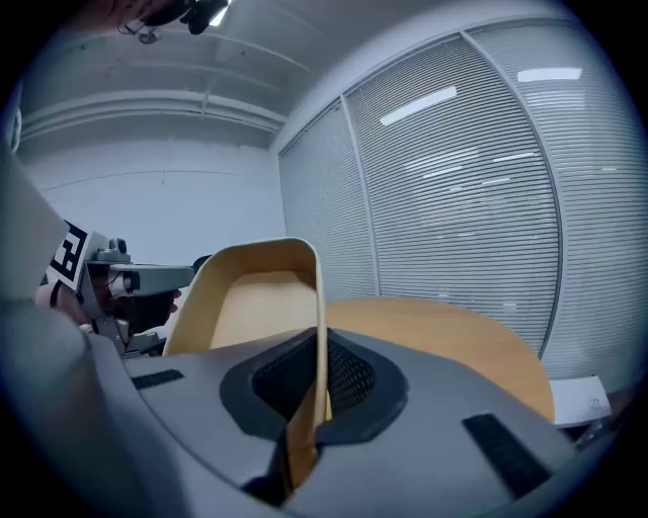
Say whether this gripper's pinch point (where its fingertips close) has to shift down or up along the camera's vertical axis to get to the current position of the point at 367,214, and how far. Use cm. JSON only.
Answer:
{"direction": "up", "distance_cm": 33.4}

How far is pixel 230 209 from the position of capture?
153.6 cm

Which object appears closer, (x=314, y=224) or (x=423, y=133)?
(x=423, y=133)

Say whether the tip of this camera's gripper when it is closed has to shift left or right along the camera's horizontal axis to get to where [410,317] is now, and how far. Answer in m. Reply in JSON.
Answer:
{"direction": "right", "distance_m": 0.362}

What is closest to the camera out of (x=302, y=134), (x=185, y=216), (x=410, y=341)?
(x=410, y=341)

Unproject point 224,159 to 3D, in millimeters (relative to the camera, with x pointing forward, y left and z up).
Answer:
(1495, 1234, 1187)

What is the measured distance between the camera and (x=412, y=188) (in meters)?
0.776

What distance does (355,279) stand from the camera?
3.825 ft

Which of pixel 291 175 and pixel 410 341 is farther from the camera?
pixel 291 175

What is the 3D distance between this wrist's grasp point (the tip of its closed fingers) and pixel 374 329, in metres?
0.516

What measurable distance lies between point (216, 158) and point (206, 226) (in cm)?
87.1

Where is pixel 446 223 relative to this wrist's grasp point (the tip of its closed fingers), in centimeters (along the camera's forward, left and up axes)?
(57.3, -65.1, 22.7)

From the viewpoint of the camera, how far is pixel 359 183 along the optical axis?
40.23 inches

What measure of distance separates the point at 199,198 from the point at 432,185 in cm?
204.9

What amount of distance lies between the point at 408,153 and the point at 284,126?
168.8cm

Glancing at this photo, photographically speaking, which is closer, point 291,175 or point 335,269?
point 335,269

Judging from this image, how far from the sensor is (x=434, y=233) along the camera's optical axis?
0.730 m

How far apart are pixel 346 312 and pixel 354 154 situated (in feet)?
3.530

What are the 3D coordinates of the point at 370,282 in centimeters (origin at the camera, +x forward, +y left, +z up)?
(107.6, -32.9, -19.7)

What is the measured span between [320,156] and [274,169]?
867 millimetres

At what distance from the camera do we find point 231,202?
154.8 cm

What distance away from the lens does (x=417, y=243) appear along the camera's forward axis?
80.8cm

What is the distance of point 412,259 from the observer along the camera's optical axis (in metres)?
0.841

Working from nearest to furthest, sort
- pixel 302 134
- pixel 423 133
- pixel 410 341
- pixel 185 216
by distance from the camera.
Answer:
pixel 410 341
pixel 423 133
pixel 185 216
pixel 302 134

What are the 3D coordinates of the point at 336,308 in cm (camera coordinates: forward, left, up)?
(79.5, -6.4, -28.1)

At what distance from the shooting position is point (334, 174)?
3.852 ft

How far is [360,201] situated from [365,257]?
0.400 meters
